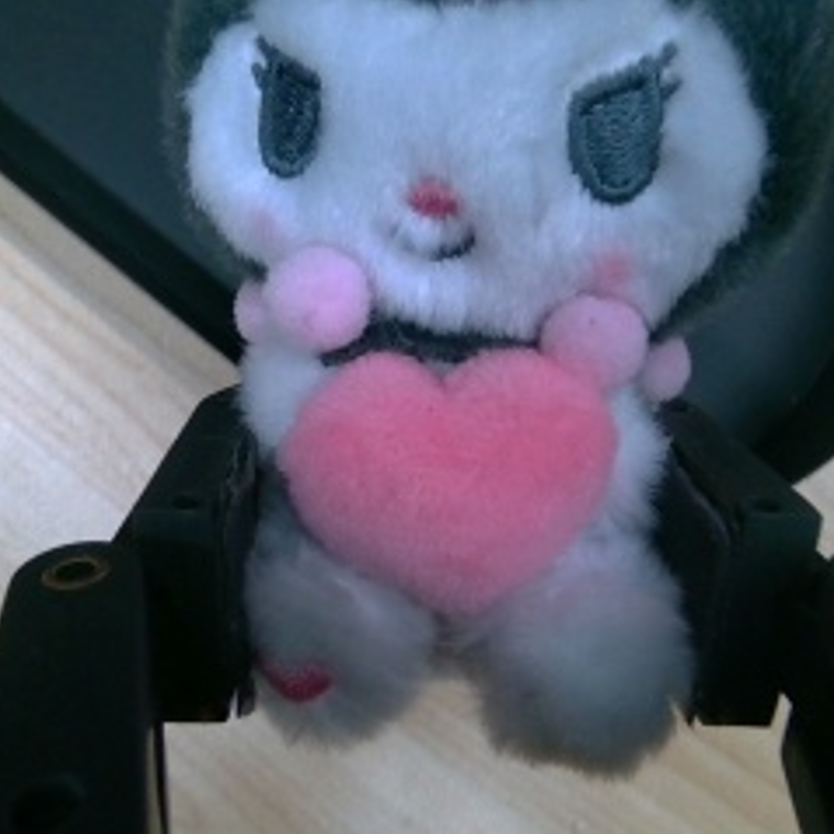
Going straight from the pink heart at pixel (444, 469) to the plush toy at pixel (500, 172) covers 24 mm.
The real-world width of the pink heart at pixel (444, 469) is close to 24 mm.
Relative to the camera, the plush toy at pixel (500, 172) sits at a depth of 61 mm.
